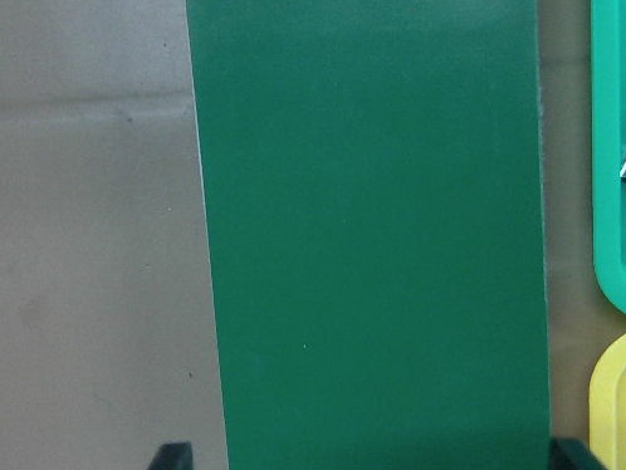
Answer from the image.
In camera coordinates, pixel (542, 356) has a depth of 26 cm.
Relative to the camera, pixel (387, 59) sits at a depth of 25 cm.
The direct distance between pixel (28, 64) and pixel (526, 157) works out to 26 cm.
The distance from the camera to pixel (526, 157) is 25 cm.
